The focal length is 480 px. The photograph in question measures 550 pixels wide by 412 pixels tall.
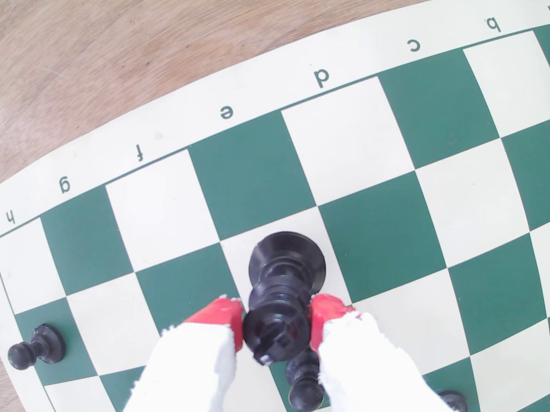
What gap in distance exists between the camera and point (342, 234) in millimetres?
166

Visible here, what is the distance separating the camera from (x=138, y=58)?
17.7 cm

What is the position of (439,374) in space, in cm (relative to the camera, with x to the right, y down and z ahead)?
(6.4, 6.5, 16.2)

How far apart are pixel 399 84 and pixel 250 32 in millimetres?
59

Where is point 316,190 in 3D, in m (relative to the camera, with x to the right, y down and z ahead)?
(0.015, -0.006, 0.167)

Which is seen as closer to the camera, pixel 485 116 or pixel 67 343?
pixel 485 116

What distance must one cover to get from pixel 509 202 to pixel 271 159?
92 mm

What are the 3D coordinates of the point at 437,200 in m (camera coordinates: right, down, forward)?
(0.059, -0.002, 0.161)

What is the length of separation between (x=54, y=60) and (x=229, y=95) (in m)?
0.088

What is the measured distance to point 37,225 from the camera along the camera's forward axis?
18.4 cm

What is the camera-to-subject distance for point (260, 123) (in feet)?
0.556

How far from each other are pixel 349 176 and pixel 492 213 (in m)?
0.056

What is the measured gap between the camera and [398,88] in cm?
16.2

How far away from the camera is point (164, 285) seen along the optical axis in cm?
17.6

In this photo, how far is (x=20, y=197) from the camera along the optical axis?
185mm

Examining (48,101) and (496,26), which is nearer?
(496,26)

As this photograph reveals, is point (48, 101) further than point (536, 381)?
Yes

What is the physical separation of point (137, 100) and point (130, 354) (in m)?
0.104

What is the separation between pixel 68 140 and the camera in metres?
0.182

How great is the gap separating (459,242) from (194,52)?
0.404ft

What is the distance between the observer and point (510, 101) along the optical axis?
156mm
